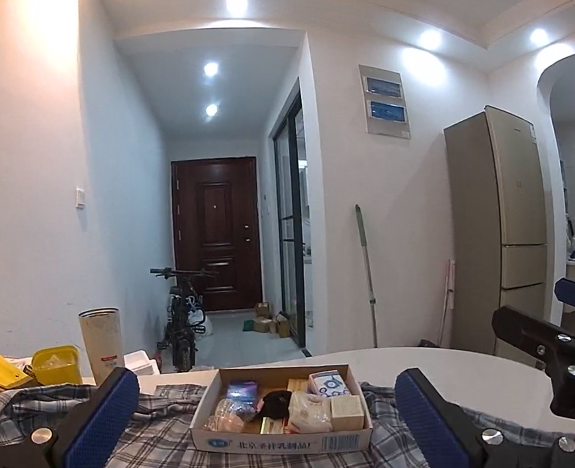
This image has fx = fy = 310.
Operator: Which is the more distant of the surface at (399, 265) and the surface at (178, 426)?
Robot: surface at (399, 265)
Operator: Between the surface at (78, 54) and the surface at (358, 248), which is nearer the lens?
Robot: surface at (78, 54)
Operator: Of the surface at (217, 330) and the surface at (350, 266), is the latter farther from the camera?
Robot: Nope.
